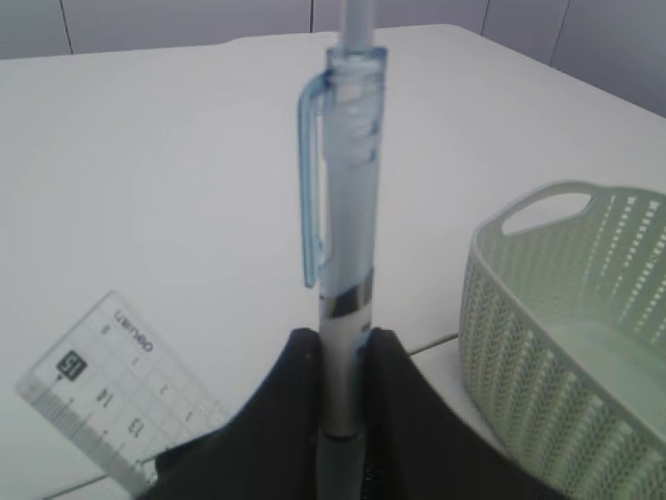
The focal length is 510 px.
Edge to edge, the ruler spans 0.037 m.
